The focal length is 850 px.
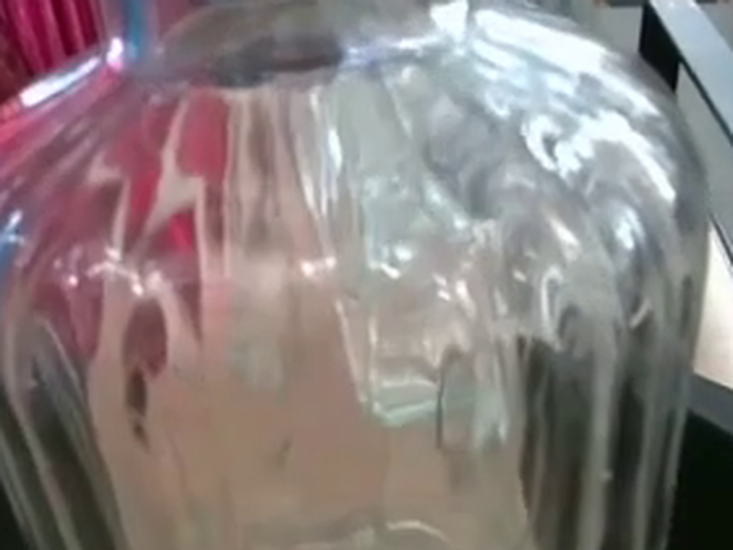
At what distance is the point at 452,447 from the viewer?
2.67 inches

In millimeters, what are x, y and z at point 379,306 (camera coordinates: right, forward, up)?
(1, 65, -2)

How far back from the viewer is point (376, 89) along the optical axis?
0.069 m

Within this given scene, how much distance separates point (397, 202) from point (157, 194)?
1.9 cm

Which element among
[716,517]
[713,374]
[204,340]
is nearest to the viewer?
[204,340]

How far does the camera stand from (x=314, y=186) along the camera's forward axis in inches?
2.59

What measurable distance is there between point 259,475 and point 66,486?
1.6 centimetres

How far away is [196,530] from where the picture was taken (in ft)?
0.225

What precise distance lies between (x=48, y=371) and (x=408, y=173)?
3.2 cm

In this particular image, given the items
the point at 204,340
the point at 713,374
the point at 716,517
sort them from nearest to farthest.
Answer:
the point at 204,340, the point at 716,517, the point at 713,374

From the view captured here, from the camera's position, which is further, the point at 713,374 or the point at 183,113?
the point at 713,374

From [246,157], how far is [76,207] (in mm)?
14

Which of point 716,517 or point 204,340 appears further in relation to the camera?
point 716,517

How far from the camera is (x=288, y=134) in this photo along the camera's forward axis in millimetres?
67

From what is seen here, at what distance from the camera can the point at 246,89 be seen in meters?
0.068

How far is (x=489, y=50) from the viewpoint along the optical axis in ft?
0.244

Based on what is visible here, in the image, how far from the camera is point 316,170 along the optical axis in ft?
0.217

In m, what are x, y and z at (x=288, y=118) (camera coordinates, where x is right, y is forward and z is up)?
(-0.006, 0.067, 0.013)

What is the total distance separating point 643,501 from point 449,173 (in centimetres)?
3.3

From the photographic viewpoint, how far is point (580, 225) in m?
0.068

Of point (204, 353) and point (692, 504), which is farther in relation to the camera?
point (692, 504)

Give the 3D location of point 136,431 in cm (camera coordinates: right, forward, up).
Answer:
(-1.8, 6.5, -1.2)
